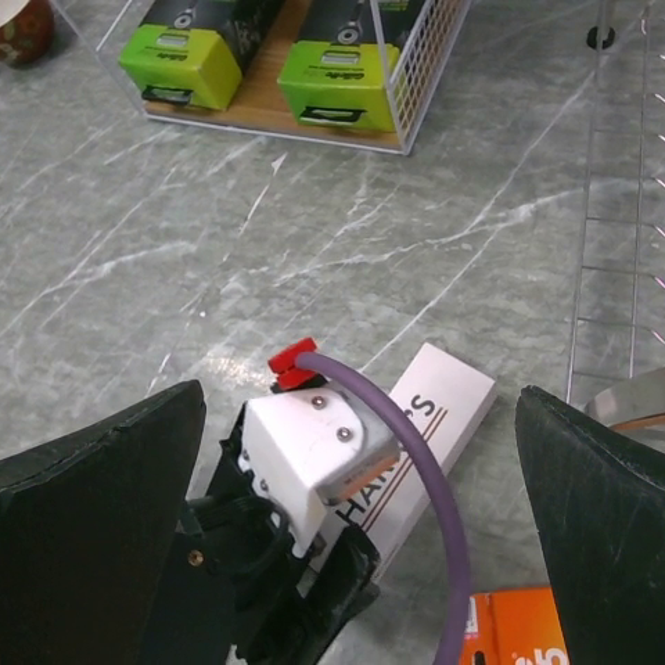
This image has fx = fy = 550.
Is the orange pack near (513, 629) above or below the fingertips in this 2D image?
below
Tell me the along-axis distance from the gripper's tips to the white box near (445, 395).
around 4.8 inches
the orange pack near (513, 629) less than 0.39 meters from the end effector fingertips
yes
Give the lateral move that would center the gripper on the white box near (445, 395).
right 2.0 inches
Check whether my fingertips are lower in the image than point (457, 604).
no
